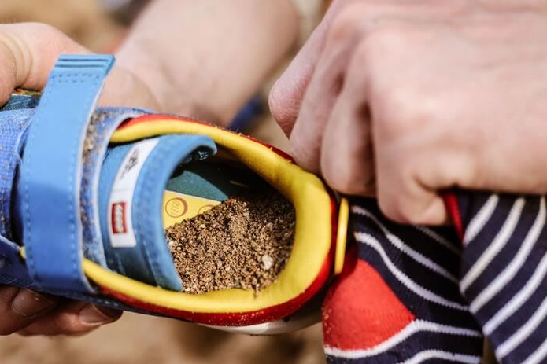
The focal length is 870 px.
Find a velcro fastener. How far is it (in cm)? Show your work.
Position in the image: (59, 170)
Edge pixels: (47, 288), (71, 55)
Span in the image = sqrt((71 - 47)^2 + (288 - 55)^2) = 234 px
Actual span ≈ 8.6 cm
Depth = focal length * actual span / span in the image = 870 * 8.6 / 234 = 32.0 cm
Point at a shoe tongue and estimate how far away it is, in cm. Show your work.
Position in the image: (142, 204)
Edge pixels: (130, 275), (158, 137)
Span in the image = sqrt((158 - 130)^2 + (275 - 137)^2) = 141 px
Actual span ≈ 5.2 cm
Depth = focal length * actual span / span in the image = 870 * 5.2 / 141 = 32.1 cm
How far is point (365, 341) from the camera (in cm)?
31.1
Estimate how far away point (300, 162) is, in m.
0.33
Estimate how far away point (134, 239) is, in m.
0.32
